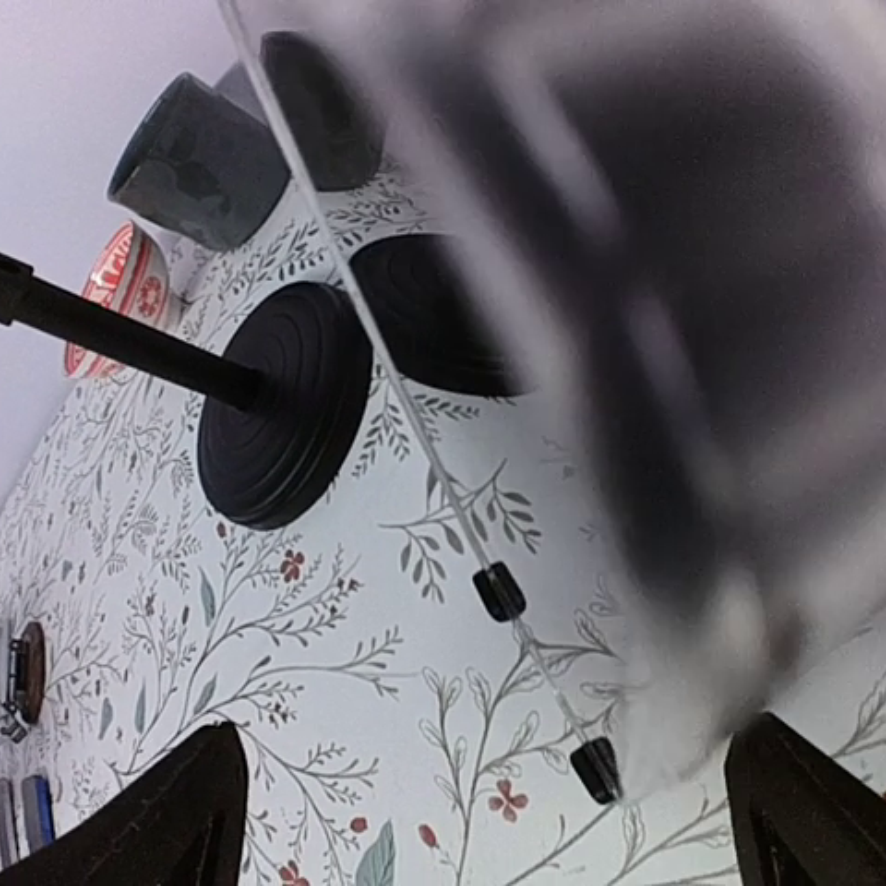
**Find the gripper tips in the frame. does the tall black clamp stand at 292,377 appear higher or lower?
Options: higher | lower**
higher

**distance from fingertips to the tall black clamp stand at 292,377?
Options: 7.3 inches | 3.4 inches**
7.3 inches

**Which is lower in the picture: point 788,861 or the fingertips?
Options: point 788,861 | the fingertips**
point 788,861

